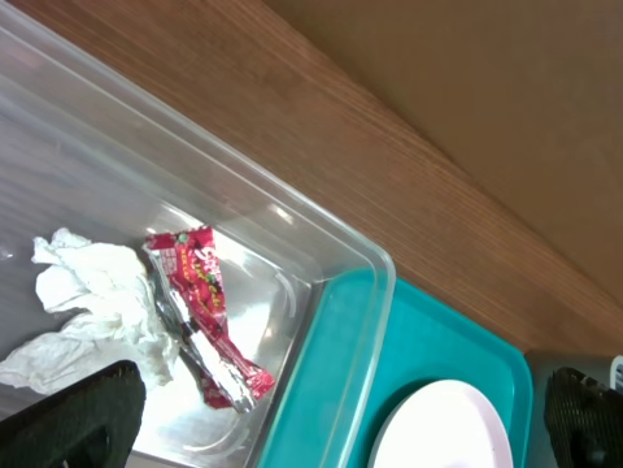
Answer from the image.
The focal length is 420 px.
(1) camera to the surface at (441, 225) distance pls
Report lengths in cm.
Solution: ~48.1 cm
(2) Estimate the camera's range to the surface at (600, 109). Report lengths in cm.
Solution: ~37.2 cm
(3) Depth estimate for the surface at (587, 337), please. Report lengths in cm.
Solution: ~57.9 cm
(4) Guess how far the surface at (53, 382) is from the lens. Report lengths in cm.
Solution: ~26.5 cm
(5) Please report the distance between the lens and the surface at (235, 92). Report lengths in cm.
Solution: ~38.9 cm
(6) Which one is farther, camera-wise: the surface at (370, 446) or the surface at (36, 34)?
Solution: The surface at (370, 446)
